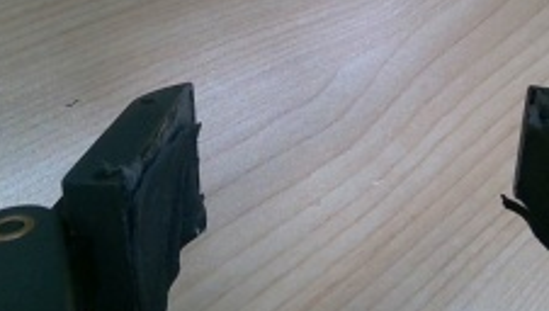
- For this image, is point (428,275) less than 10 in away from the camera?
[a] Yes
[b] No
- a
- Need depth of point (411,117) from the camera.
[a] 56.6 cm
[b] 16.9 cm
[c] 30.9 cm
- b
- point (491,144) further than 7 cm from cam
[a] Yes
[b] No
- a
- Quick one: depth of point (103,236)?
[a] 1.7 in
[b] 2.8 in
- b
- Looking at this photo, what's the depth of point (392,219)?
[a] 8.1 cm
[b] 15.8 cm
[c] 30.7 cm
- b
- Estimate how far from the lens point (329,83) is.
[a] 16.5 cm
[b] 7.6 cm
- a
